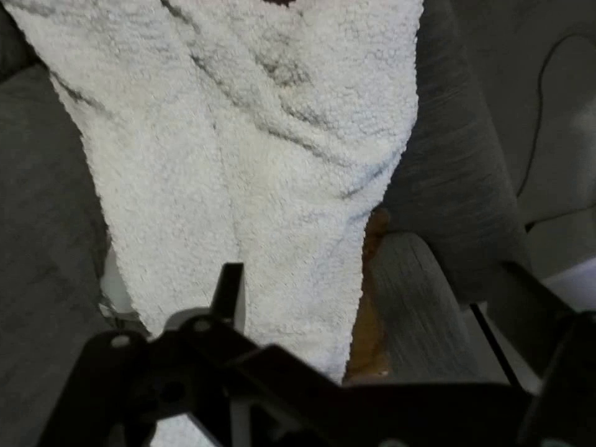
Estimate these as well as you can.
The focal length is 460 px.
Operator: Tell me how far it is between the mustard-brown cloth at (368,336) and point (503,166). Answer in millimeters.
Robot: 407
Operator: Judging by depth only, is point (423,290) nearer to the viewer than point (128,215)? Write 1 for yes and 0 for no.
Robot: 0
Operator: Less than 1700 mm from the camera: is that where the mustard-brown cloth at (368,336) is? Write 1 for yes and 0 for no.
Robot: 1
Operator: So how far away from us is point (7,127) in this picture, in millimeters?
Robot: 641
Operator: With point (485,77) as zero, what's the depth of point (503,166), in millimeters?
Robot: -341
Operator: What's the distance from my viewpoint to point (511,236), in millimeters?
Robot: 899
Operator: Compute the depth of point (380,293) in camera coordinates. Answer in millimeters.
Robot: 800
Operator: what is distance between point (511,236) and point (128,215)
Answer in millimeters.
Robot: 704
